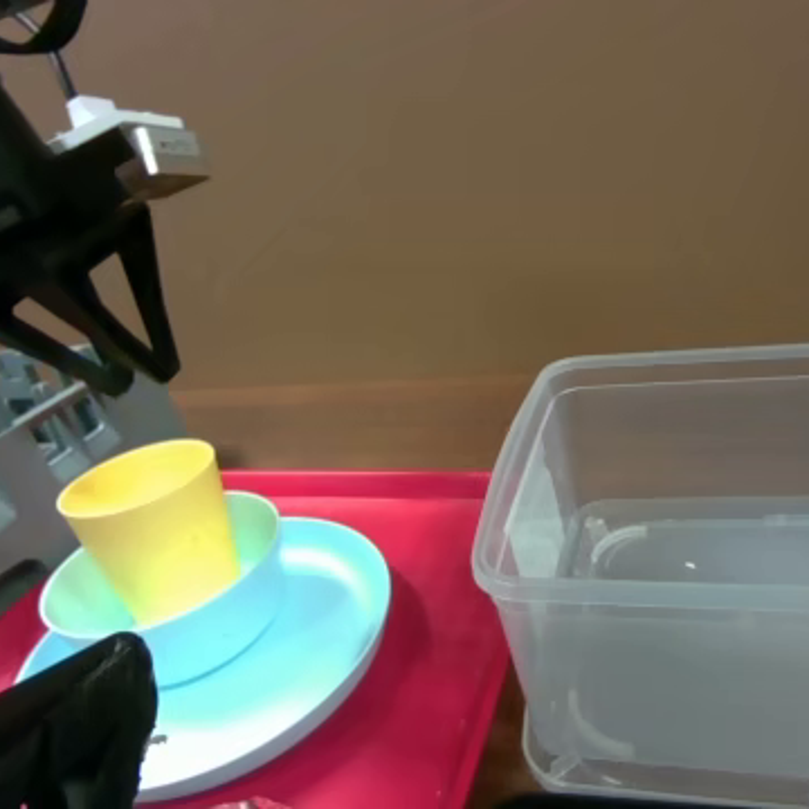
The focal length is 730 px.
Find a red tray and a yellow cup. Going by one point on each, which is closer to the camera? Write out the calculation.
Red tray: pixel (392, 751), depth: about 30.1 cm
Yellow cup: pixel (142, 506), depth: about 33.2 cm
Comparison: 30.1 < 33.2
Closer to the camera: red tray
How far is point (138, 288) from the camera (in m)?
0.320
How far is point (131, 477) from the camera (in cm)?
37.6
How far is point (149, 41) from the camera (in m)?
0.575
